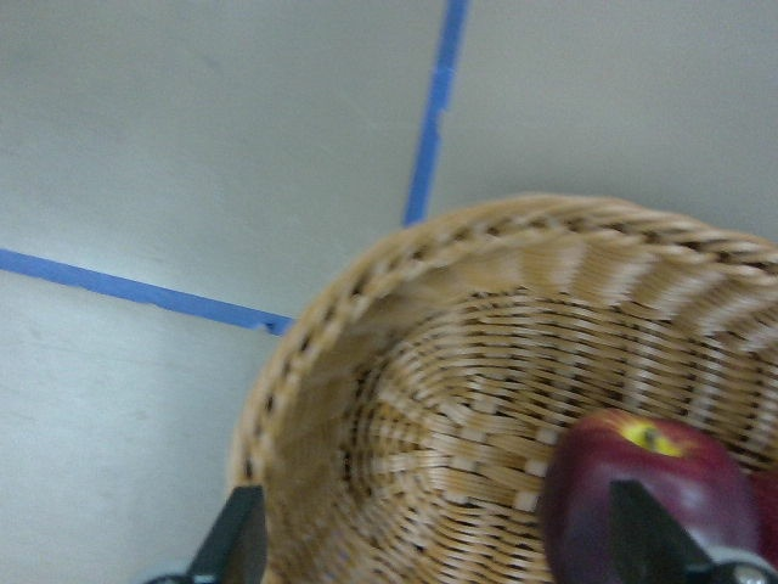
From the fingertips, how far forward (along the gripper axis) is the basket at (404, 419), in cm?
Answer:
9.8cm
